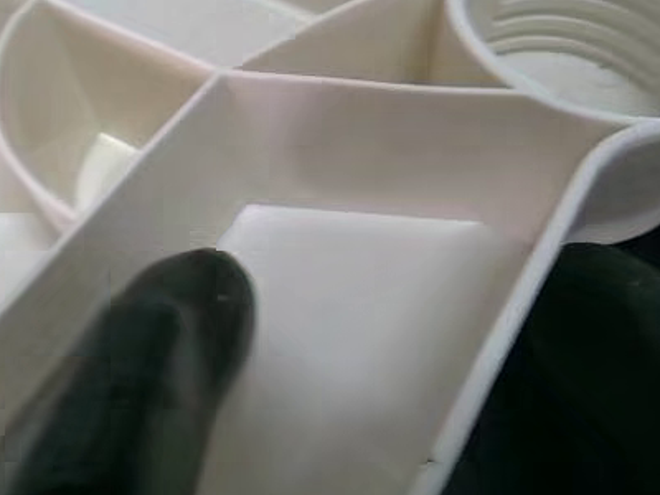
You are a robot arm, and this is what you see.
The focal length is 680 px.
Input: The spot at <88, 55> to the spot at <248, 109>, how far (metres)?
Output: Around 0.040 m
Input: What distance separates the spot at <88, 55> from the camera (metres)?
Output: Around 0.130 m
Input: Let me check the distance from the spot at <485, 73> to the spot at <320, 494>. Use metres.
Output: Around 0.076 m
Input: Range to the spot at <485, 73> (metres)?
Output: Around 0.118 m
